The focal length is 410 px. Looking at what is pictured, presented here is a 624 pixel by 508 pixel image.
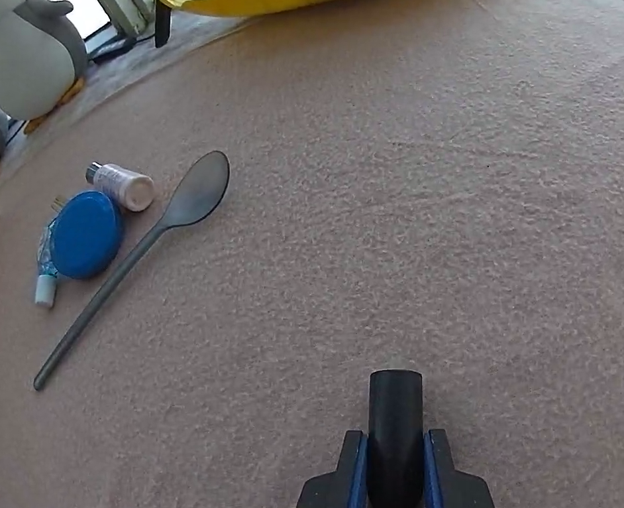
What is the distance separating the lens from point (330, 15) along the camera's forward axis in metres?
0.272

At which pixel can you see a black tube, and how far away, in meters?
(396, 447), 0.105 meters

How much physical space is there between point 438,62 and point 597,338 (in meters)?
0.169

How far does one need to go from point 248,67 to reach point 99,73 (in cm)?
26.5

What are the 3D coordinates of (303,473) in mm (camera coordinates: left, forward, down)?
(5, 121, 71)

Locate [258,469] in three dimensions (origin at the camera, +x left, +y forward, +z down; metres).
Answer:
(0.021, 0.127, 0.073)

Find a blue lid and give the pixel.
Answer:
[85,235]

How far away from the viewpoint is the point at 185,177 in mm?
210

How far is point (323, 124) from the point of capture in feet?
0.663

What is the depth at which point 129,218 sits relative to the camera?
0.719 feet

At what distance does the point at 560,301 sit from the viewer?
0.396 feet

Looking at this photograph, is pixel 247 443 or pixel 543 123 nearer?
pixel 247 443

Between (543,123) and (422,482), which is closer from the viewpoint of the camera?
(422,482)

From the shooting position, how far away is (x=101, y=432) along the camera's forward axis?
0.517ft

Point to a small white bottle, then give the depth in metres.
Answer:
[124,186], 0.204 metres

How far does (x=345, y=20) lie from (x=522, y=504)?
29.8 cm

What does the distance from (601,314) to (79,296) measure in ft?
0.821

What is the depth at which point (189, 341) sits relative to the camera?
0.535 ft

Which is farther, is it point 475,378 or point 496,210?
point 496,210

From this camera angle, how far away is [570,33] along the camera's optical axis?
0.196 metres

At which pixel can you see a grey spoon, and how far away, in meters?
(196,190), 0.202 meters
